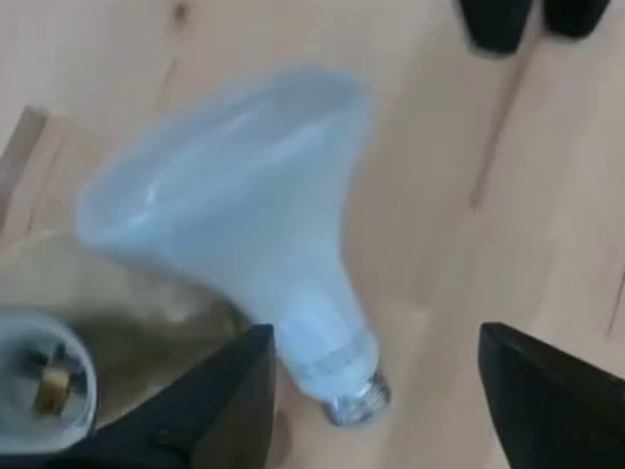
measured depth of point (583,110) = 217 millimeters
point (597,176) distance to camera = 215 millimeters
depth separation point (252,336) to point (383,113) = 110 millimeters
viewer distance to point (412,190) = 206 millimeters
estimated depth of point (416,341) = 200 millimeters
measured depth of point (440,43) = 212 millimeters
